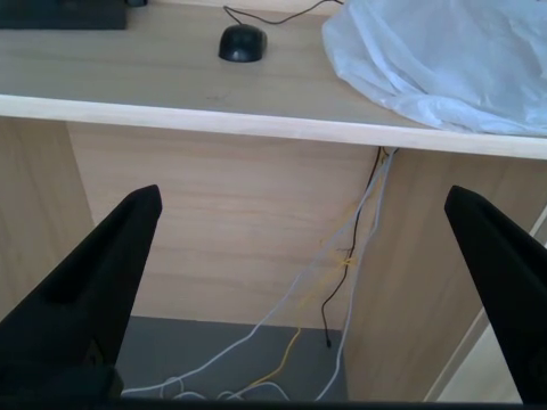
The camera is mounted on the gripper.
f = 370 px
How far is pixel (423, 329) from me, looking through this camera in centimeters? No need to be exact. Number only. 59
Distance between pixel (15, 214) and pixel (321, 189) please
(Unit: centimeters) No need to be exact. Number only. 59
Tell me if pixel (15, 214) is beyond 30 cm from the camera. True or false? True.
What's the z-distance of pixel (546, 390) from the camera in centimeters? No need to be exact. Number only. 8
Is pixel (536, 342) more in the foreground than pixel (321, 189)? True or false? True.
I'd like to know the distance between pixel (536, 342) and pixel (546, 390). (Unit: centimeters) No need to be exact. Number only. 1
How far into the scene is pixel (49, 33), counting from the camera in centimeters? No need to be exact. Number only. 46
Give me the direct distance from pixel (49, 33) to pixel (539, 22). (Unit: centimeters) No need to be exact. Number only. 51
